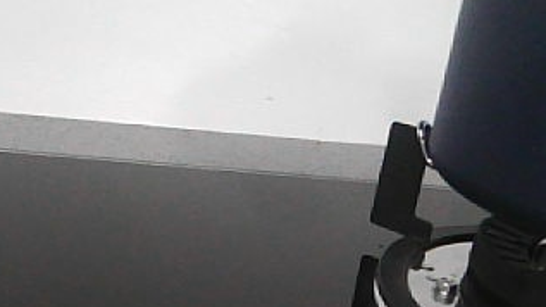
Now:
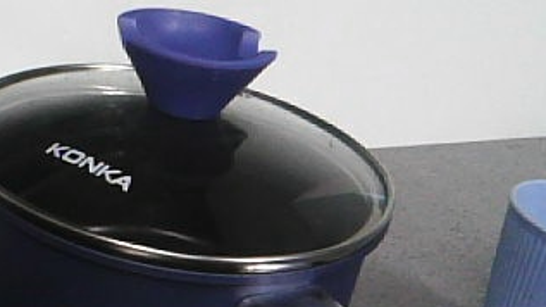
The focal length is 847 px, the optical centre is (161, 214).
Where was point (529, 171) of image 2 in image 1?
out of view
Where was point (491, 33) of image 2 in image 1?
out of view
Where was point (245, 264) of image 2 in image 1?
out of view
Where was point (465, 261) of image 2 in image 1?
out of view
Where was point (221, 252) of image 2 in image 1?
out of view
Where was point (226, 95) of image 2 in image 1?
out of view
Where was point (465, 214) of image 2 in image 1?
out of view
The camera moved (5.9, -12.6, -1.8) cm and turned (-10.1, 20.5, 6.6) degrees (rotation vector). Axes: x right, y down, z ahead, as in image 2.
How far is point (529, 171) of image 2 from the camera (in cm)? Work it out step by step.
In image 1: out of view, so can't triangulate
Depth ≈ 72.7 cm
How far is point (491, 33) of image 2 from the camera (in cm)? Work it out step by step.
In image 1: out of view, so can't triangulate
Depth ≈ 74.6 cm
